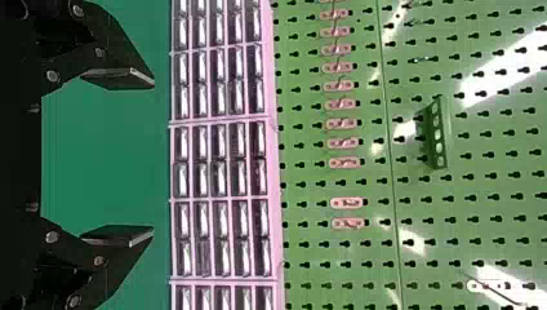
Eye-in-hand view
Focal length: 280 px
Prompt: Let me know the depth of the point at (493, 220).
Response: Roughly 0.638 metres.

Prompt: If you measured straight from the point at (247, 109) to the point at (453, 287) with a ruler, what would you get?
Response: Roughly 0.620 metres.

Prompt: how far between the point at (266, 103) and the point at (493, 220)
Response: It comes to 0.587 metres.

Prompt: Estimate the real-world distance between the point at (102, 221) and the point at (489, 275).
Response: Looks like 0.796 metres.

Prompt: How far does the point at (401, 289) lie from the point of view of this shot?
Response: It's roughly 0.650 metres from the lens.

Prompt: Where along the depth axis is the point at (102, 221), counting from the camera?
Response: The camera is 0.415 metres from the point at (102, 221).

